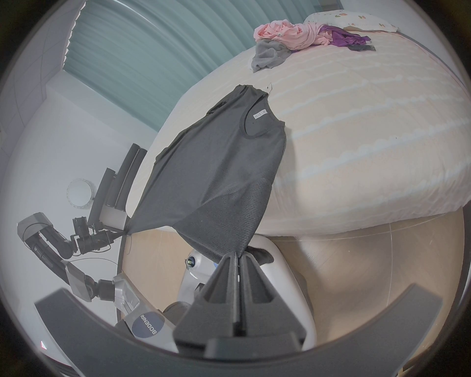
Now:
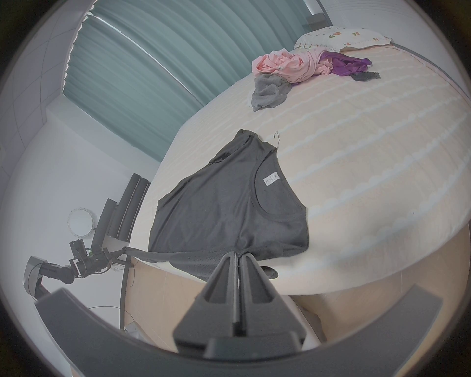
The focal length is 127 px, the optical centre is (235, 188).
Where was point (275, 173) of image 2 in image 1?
[264, 110]
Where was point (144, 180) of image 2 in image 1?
[143, 149]
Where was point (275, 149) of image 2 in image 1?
[267, 94]
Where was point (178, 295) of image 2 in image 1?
[170, 257]
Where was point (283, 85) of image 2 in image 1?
[282, 50]
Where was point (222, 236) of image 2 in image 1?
[210, 165]
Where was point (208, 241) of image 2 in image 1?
[198, 172]
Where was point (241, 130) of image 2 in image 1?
[239, 85]
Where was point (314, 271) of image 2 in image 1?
[295, 183]
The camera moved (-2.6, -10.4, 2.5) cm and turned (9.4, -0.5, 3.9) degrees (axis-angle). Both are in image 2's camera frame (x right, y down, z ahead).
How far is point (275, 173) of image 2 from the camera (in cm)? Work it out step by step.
Match in image 1: (264, 110)
Lens distortion: too large to triangulate
Depth by eye: about 26.1 cm
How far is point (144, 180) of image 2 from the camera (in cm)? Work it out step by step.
Match in image 1: (143, 149)
Lens distortion: too large to triangulate
Depth by eye: about 209.7 cm
